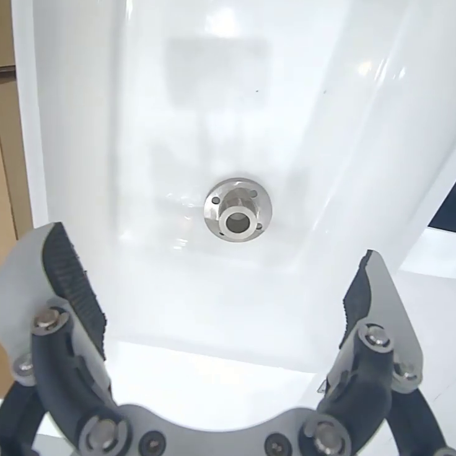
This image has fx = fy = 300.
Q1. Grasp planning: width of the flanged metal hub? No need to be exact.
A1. 6 centimetres

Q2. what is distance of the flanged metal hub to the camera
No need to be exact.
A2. 22 centimetres

